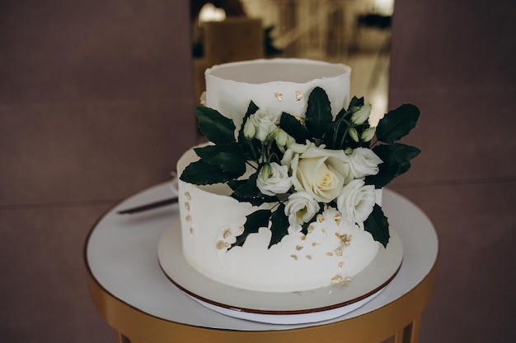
> Looking at this picture, how long is the upper cake tier at (274, 86) in m?
0.15
> Figure out the length of the white rose at (318, 170). Measure in m.
0.06
> If you stretched a string from the upper cake tier at (274, 86) straight to the floral cake decoration at (306, 163), how long would it be in m?
0.09
> Please tell me how long the floral cake decoration is. Measure in m.
0.23
